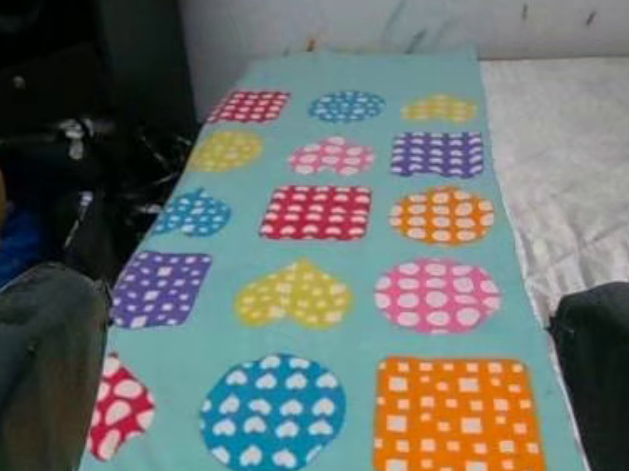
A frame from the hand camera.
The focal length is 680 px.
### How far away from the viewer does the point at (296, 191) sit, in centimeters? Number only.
91

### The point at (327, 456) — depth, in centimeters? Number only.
54

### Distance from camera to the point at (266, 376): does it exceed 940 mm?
Nope

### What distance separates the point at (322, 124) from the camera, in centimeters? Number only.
109

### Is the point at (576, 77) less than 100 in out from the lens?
Yep

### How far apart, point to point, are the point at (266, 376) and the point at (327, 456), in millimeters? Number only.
110

